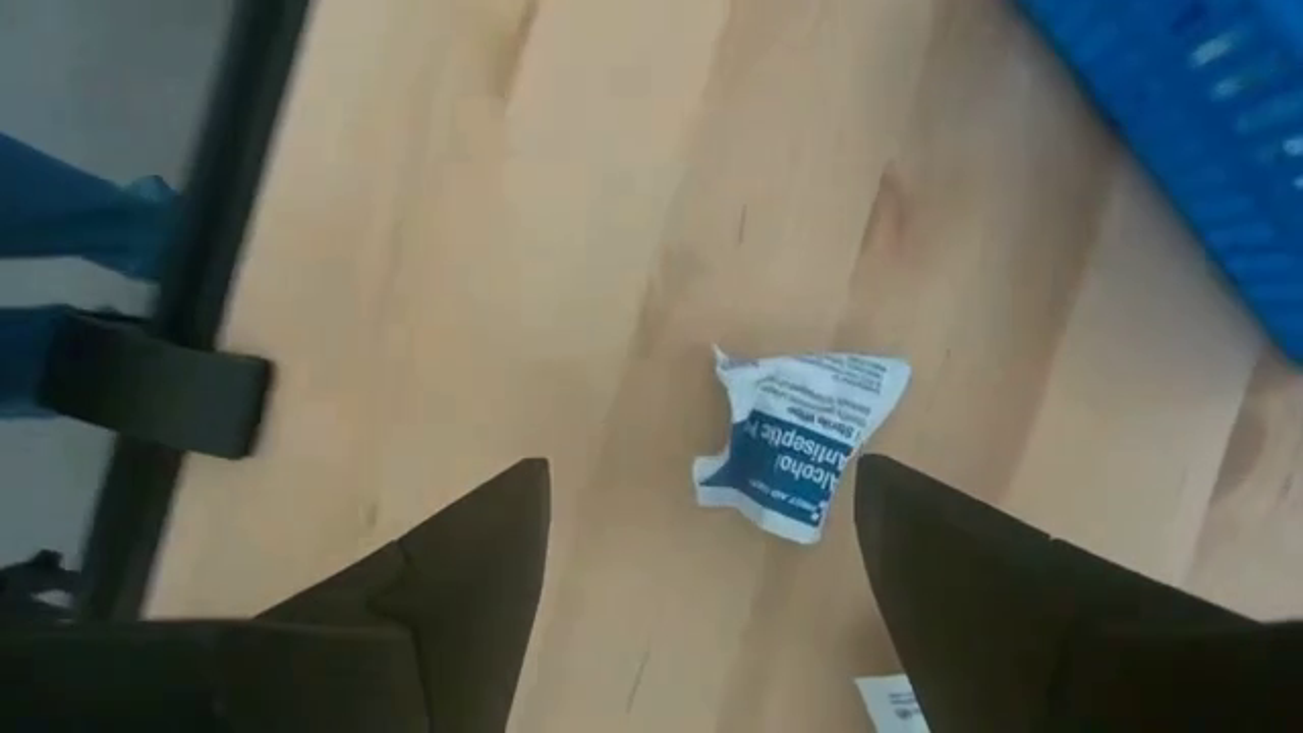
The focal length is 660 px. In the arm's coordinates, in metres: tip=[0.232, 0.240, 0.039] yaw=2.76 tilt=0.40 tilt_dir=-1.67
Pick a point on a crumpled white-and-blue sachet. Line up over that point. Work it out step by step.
Crumpled white-and-blue sachet: pixel (792, 442)
Spot straight below the gripper: (716, 454)
Gap right in the image ≈ 0.017 m
Gap up in the image ≈ 0.004 m
Image right, in the arm's axes = (cos(yaw), sin(yaw)) = (cos(2.76), sin(2.76)) = (-0.928, 0.372)
Image up, in the arm's axes = (-sin(yaw), cos(yaw)) = (-0.372, -0.928)
Move = gap right × image right + gap up × image up = 0.017 × (-0.928, 0.372) + 0.004 × (-0.372, -0.928) = (-0.017, 0.003) m
Target = tip + move = (0.232, 0.240) + (-0.017, 0.003) = (0.215, 0.243) m
Length of the move = √((-0.017)² + 0.003²) = 0.017 m
Lined up before the move (within 0.02 m)? 0.017 < 0.02, so yes
